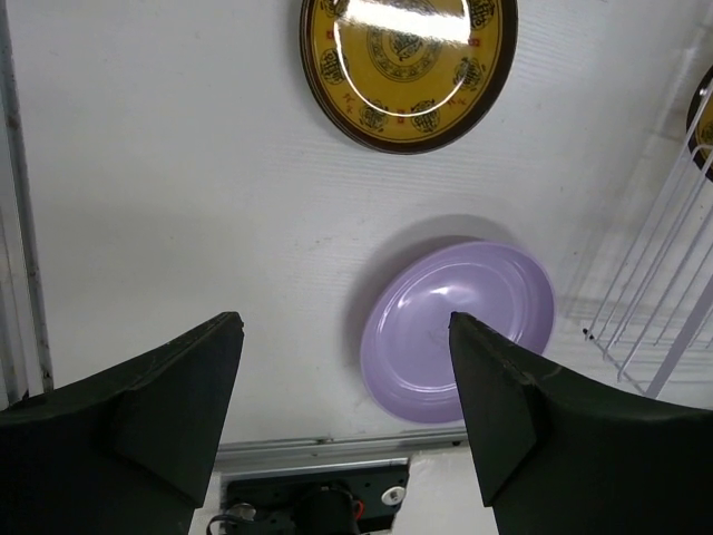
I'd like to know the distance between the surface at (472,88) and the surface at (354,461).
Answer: 38.0 cm
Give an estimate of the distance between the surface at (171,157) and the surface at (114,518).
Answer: 27.0 cm
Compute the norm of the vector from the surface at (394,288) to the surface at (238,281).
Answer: 13.1 cm
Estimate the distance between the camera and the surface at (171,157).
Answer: 30.0 cm
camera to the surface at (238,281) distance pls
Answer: 35.0 cm
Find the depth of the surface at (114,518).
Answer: 7.6 cm
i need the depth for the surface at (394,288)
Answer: 38.1 cm
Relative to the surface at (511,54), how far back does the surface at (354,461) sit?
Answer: 15.6 cm
